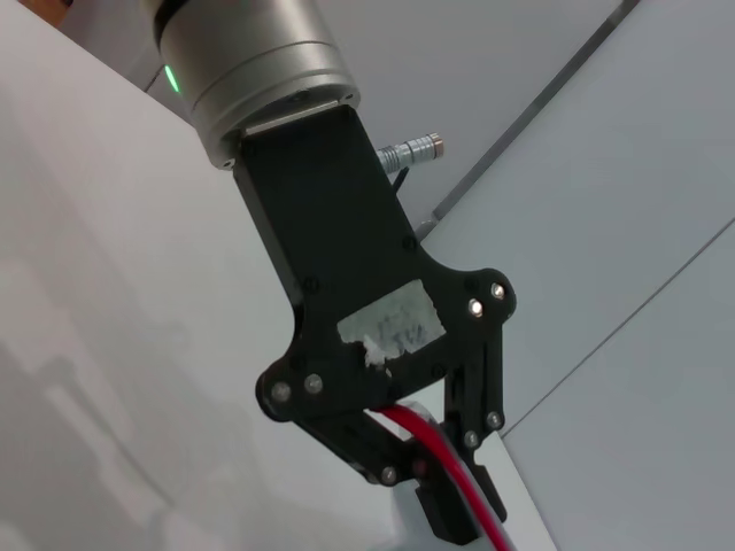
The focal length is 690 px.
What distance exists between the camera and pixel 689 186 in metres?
0.87

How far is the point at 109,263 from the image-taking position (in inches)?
19.50

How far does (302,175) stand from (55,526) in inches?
8.04

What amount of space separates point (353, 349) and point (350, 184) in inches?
2.42

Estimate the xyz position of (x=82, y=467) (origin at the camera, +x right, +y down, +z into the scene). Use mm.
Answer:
(-148, 96, 355)

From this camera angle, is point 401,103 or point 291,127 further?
point 401,103

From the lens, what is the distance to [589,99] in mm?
1076

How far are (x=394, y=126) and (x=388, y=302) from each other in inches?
36.48

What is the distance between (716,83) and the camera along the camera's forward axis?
90.2cm

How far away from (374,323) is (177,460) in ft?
0.69

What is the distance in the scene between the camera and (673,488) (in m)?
0.73

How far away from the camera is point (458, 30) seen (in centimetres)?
104.4

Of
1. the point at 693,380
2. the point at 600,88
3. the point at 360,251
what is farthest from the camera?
the point at 600,88

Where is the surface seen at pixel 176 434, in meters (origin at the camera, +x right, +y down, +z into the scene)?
(-0.119, 0.094, 0.420)

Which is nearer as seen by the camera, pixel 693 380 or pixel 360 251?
pixel 360 251

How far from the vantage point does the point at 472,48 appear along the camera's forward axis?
1072 mm

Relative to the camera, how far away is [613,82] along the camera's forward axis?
1.05 meters

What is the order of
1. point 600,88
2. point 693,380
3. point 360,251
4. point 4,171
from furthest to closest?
point 600,88
point 693,380
point 4,171
point 360,251

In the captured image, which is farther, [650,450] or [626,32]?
[626,32]

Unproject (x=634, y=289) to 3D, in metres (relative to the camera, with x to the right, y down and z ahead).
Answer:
(0.322, 0.016, 0.869)

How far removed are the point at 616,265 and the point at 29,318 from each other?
717mm

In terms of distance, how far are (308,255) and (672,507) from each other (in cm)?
63.0

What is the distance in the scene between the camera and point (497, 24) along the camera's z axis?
105.2 centimetres
